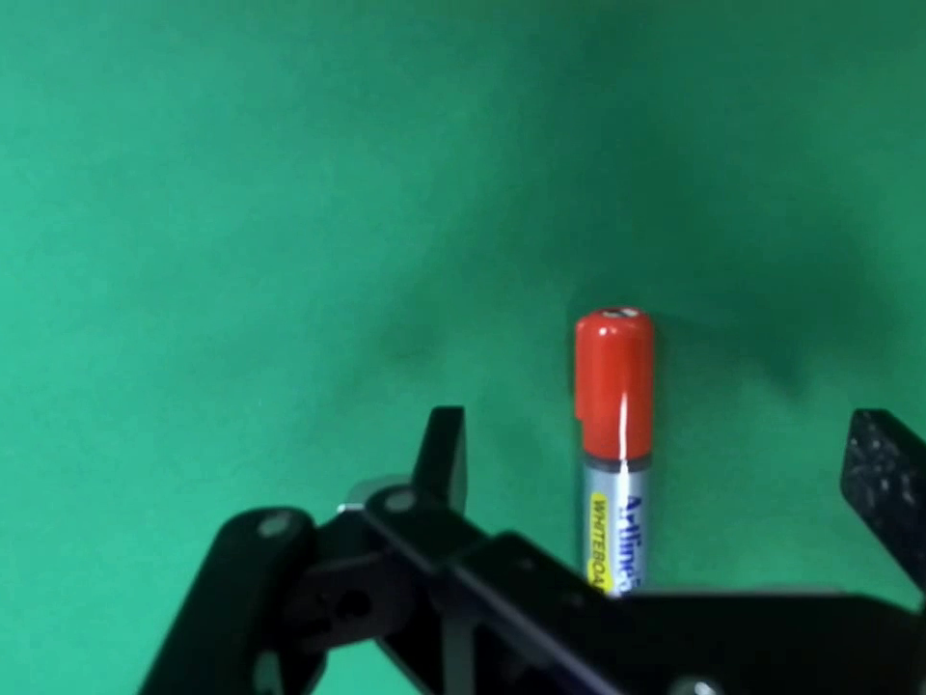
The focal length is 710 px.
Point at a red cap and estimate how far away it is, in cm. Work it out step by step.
Location: (615, 329)
Endpoints: (614, 308), (614, 458)
Size in the image = 458 - 308 = 150 px
Physical size ≈ 3.9 cm
Distance = focal length * physical size / size in the image = 710 * 3.9 / 150 = 18.5 cm
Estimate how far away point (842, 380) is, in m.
0.190
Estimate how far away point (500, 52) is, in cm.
16.4
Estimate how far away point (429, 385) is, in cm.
18.9
